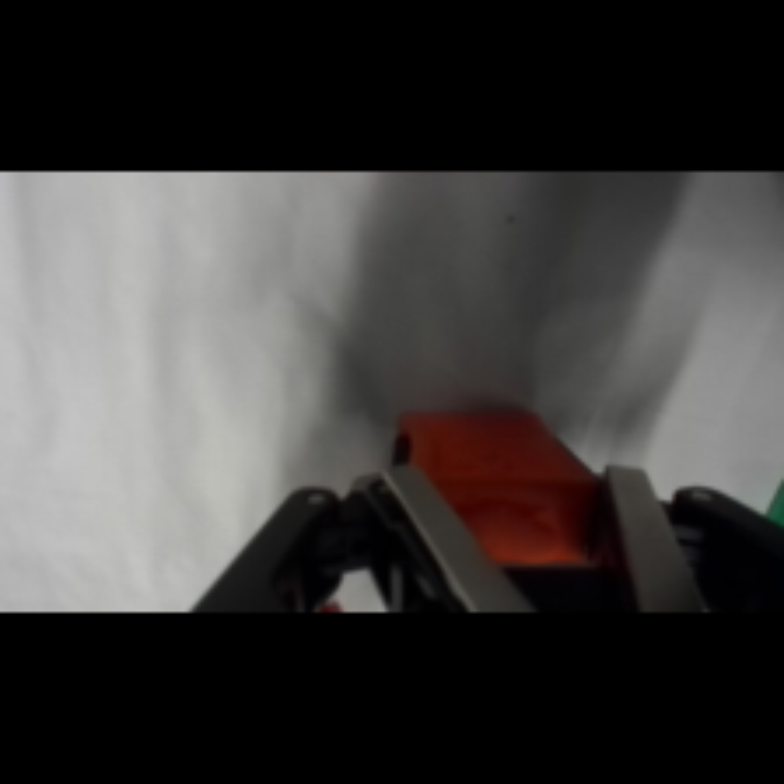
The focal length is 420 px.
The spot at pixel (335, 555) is 6.7 cm above the table.
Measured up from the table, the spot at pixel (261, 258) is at 0.0 cm.
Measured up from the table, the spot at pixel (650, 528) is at 7.9 cm.
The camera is 15.4 cm above the table.
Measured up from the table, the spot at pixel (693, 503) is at 6.3 cm.
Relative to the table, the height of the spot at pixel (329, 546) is 6.8 cm.
